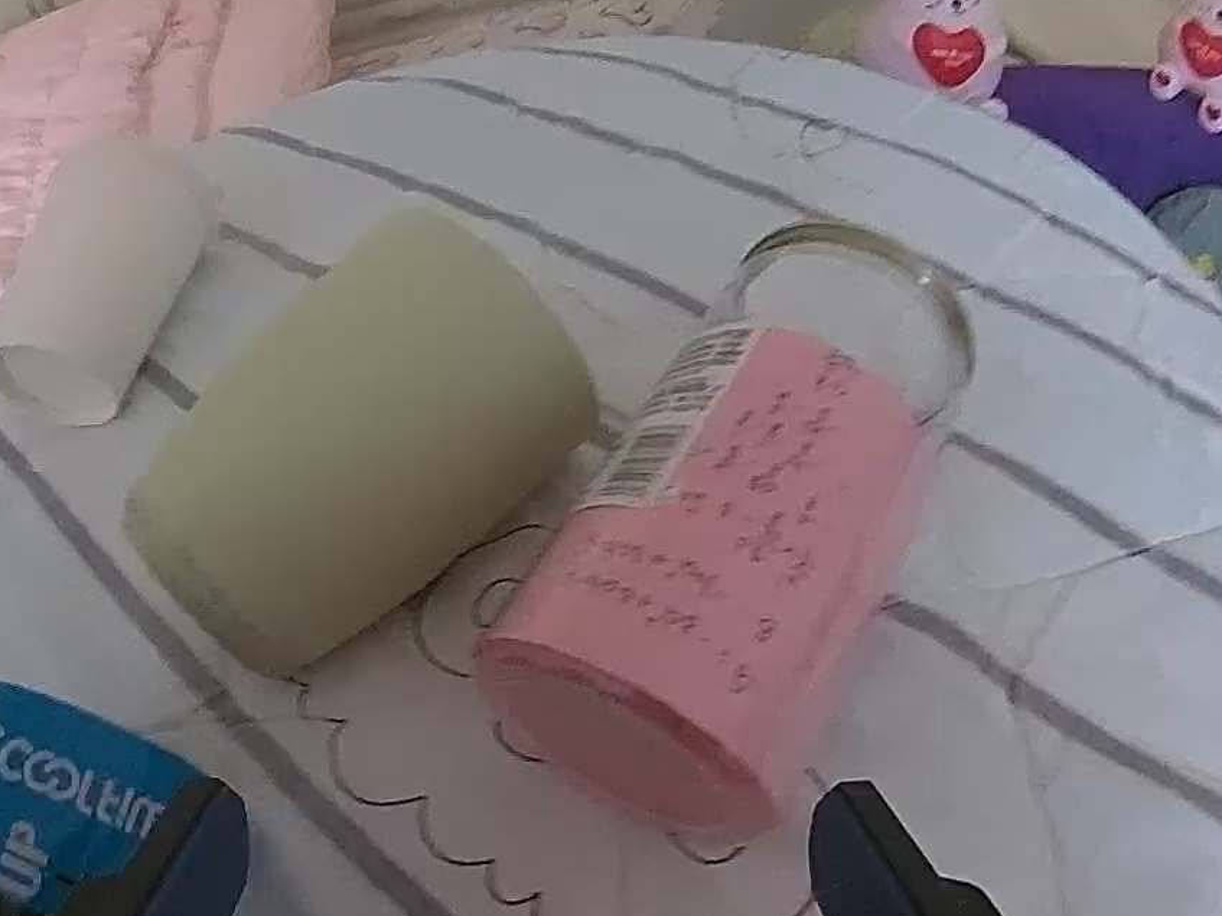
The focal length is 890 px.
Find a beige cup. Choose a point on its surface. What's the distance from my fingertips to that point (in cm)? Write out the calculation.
Where the fingertips would meet: pixel (531, 810), depth ≈ 12.9 cm
Beige cup: pixel (416, 391), depth ≈ 19.2 cm
Ahead = object depth - fingertip depth = 19.2 - 12.9 = 6.3 cm
Right of the fingertips ≈ -2.5 cm
Down from the fingertips ≈ -7.4 cm
Total distance = sqrt(ahead^2 + right^2 + down^2) = sqrt(6.3^2 + (-2.5)^2 + (-7.4)^2) = 10.0 cm
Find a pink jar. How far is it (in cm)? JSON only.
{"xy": [673, 645], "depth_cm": 14.2}
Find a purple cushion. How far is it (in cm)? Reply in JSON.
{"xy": [1146, 143], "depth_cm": 54.6}
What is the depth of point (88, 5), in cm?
113.9
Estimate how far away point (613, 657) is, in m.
0.142
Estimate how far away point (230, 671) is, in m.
0.227
